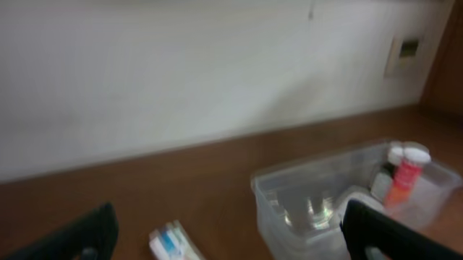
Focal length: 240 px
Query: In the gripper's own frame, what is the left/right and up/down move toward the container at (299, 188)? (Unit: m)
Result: 0.121 metres to the right, 0.205 metres down
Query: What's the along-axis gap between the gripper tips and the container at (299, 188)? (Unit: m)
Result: 0.260 metres
